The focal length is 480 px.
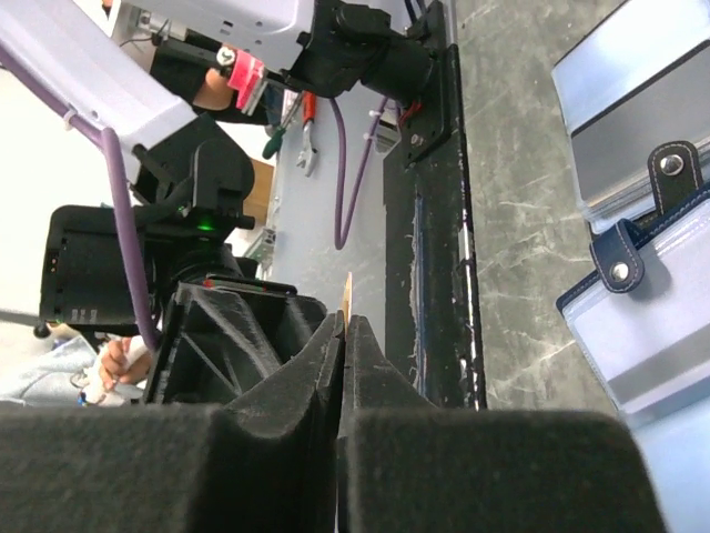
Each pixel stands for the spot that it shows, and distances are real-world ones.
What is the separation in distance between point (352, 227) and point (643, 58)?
1.233 feet

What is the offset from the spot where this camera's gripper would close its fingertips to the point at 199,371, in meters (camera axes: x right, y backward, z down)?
(-0.074, -0.087, 0.033)

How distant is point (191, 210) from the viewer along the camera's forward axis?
31.0cm

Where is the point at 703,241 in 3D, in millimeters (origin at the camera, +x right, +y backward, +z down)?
(157, -211, -11)

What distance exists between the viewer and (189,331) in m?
0.223

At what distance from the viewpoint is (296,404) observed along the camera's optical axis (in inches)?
3.08

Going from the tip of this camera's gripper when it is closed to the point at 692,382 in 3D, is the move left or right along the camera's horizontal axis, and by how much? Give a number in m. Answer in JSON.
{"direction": "right", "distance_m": 0.151}

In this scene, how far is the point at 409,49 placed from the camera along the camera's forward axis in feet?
1.579

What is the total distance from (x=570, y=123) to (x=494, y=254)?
0.106 m

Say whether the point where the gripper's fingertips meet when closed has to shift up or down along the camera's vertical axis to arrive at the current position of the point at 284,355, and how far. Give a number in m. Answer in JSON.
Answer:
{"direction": "down", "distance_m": 0.023}

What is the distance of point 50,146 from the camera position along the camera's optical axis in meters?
2.758

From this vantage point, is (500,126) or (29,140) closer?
(500,126)

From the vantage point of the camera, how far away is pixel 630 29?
287 mm

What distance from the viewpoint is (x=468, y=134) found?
0.432m

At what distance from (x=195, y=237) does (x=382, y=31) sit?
274mm

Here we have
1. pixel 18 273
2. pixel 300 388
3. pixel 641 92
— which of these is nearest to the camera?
pixel 300 388

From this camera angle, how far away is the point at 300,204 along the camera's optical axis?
0.819 m

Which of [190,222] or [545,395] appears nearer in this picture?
[545,395]

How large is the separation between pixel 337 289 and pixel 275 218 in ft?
1.273

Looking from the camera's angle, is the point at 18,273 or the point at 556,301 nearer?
the point at 556,301

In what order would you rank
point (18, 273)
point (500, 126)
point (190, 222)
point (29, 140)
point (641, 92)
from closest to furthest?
1. point (641, 92)
2. point (190, 222)
3. point (500, 126)
4. point (18, 273)
5. point (29, 140)

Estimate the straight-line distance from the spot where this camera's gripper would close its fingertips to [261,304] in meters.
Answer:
0.098

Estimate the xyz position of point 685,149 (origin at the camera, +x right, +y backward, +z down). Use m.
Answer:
(0.157, -0.223, -0.056)

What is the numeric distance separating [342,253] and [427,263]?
19.0 cm

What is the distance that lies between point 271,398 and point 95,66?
325 millimetres

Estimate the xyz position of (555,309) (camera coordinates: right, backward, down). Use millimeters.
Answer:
(126, -300, 27)

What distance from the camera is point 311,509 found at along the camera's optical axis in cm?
6.2
